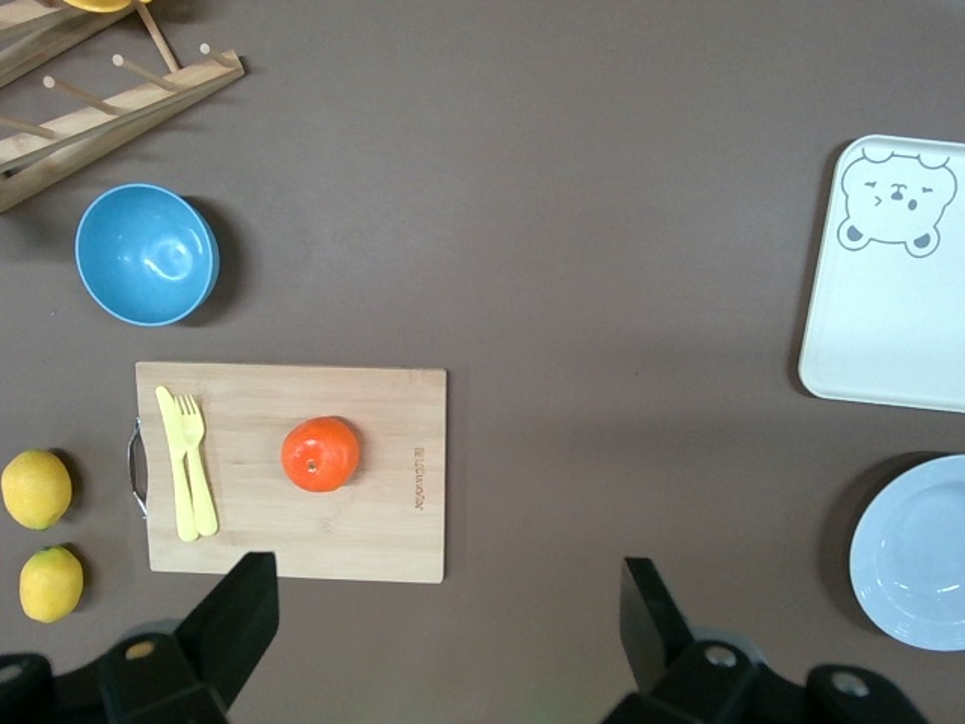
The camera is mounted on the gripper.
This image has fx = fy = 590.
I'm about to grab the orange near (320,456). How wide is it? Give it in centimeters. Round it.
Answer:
roughly 8 cm
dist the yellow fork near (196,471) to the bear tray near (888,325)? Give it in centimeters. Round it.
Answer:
roughly 75 cm
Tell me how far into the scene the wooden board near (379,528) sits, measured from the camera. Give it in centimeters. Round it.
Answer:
roughly 64 cm
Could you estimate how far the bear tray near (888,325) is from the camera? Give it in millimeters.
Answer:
roughly 600 mm
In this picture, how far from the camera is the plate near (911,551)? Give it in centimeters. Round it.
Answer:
roughly 64 cm
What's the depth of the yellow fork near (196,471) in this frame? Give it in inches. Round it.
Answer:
roughly 25 in
